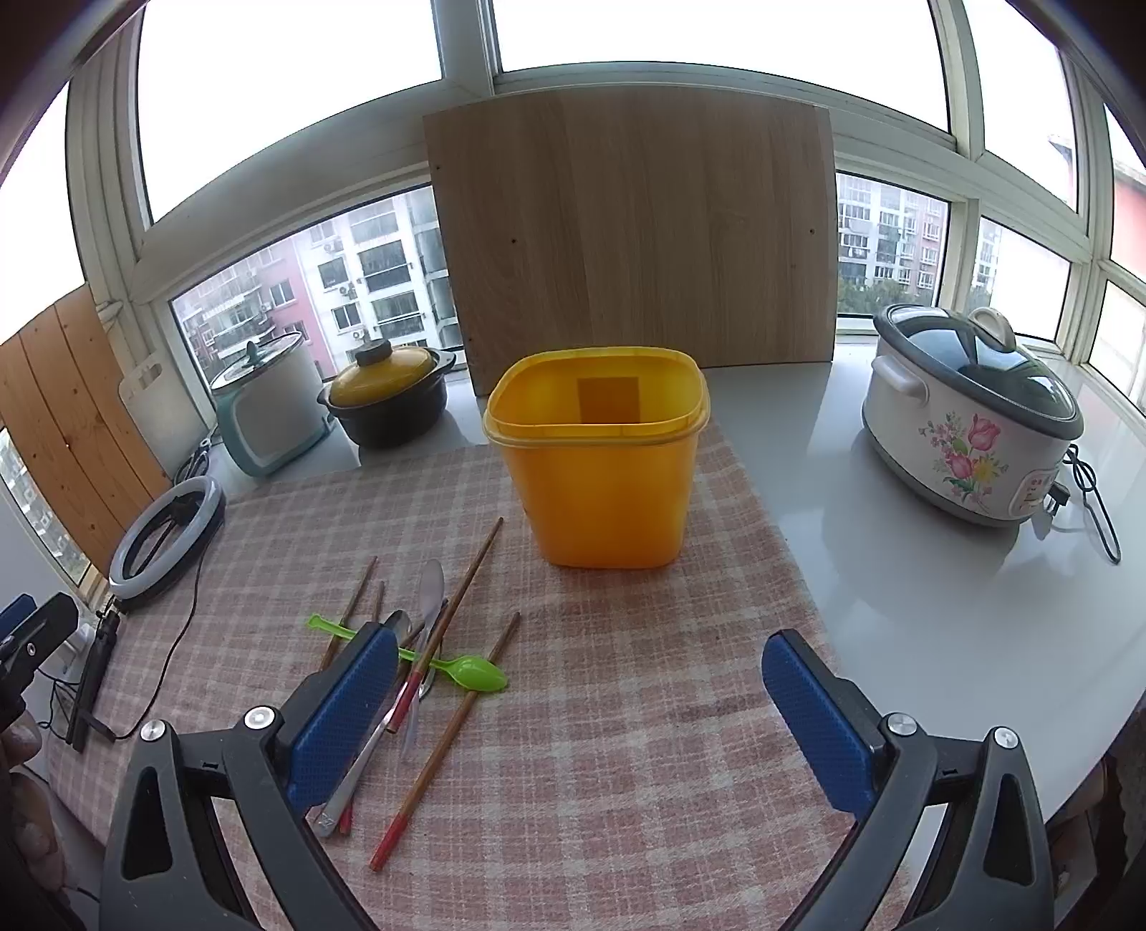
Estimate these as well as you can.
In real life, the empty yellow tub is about 17.9 cm long.
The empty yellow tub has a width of 12.8 cm.
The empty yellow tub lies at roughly 28.3 cm from the camera.
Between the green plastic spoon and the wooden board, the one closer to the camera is the green plastic spoon.
